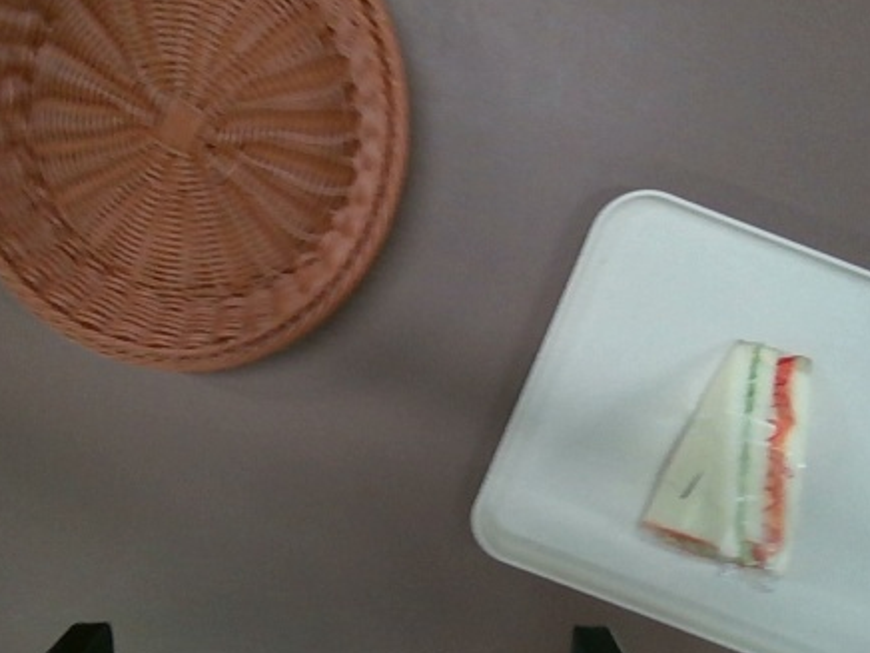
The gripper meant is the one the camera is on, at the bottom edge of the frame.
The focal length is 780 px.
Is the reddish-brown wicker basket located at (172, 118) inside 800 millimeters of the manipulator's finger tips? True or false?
True.
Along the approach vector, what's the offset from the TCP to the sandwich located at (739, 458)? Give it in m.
For the fingertips to be even with the sandwich located at (739, 458), the arm must advance 0.274 meters.
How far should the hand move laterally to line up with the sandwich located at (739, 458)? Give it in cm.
The sideways correction needed to align the end effector with the sandwich located at (739, 458) is 20.3 centimeters to the right.
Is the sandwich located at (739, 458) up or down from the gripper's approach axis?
For pointing at the sandwich located at (739, 458), the required vertical shift in the tool frame is down.
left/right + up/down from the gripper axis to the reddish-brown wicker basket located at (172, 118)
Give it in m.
To line the gripper up with the reddish-brown wicker basket located at (172, 118) in its own frame, it should move 0.134 meters to the left and 0.166 meters up.
